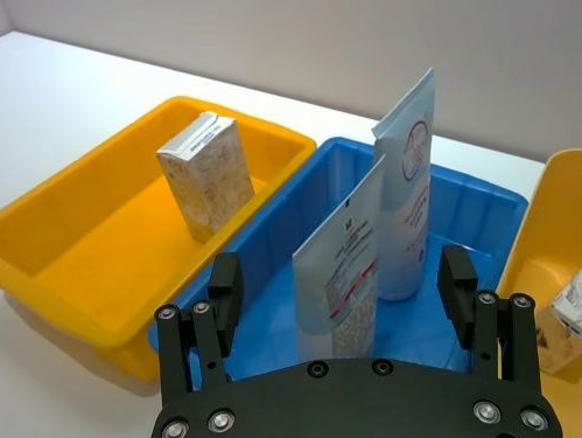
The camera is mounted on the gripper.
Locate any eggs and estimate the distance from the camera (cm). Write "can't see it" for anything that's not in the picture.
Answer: can't see it
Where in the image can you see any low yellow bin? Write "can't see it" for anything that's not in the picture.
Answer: 64,228
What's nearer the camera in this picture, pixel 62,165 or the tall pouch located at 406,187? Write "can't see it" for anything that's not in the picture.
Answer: The tall pouch located at 406,187.
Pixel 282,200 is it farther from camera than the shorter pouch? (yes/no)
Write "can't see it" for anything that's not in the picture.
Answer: Yes.
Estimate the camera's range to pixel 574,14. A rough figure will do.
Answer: 37 centimetres.
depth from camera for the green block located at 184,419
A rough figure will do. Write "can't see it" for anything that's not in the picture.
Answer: can't see it
